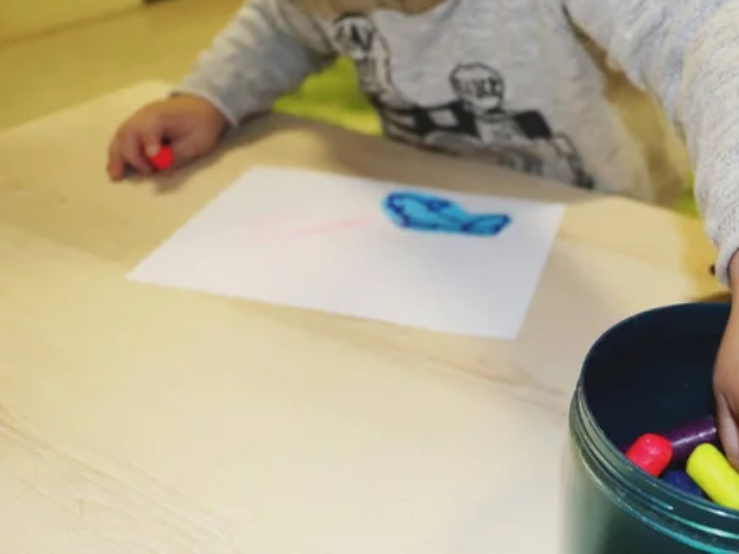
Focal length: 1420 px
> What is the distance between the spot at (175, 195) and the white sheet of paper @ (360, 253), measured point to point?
16.1 cm
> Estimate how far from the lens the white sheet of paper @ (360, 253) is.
87.1 cm
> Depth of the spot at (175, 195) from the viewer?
95.6 cm
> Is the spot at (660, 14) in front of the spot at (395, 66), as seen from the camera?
yes
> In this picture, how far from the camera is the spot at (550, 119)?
107.5 cm
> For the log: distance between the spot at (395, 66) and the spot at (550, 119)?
12.4 cm
